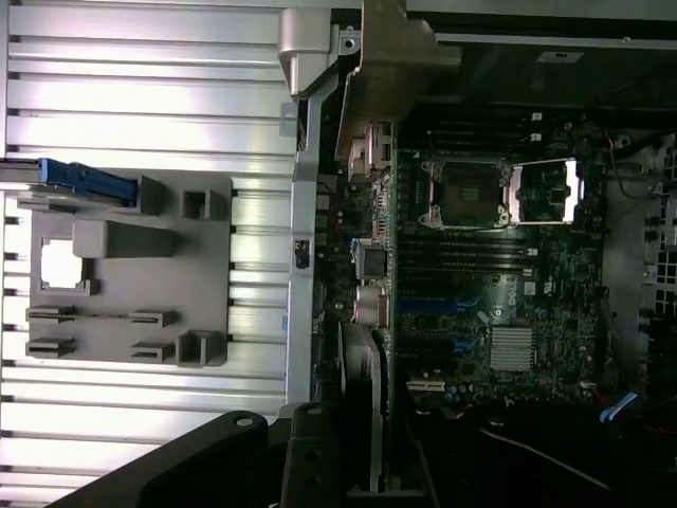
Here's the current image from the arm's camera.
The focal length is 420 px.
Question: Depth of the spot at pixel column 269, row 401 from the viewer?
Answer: Roughly 45.6 centimeters.

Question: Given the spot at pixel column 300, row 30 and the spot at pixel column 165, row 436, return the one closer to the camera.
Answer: The spot at pixel column 300, row 30.

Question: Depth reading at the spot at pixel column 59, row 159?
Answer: Roughly 45.8 centimeters.

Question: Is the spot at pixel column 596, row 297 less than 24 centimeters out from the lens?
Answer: Nope.

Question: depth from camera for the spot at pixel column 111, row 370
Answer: Roughly 46.0 centimeters.

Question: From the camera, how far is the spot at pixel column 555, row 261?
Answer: Roughly 43.0 centimeters.

